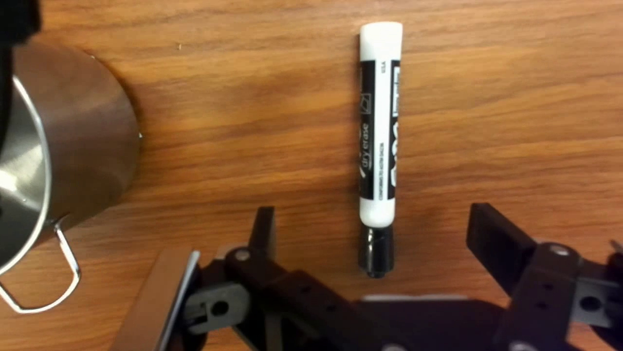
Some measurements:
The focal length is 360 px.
1. Camera distance of the point at 377,325?
0.076 m
2. How far from the camera would you say the point at 123,138 is?
0.168 m
3. The point at 597,319 closer than the point at 172,29? Yes or no?
Yes
4. What's the z-distance of the point at 167,28 from the camera?
0.173 m
5. Estimate depth: the point at 240,210.
0.193 m
6. If I'm looking through this camera, how far away is the point at 155,232?
0.198 m
7. Please give distance of the point at 167,28 from the point at 240,210.
0.097 m
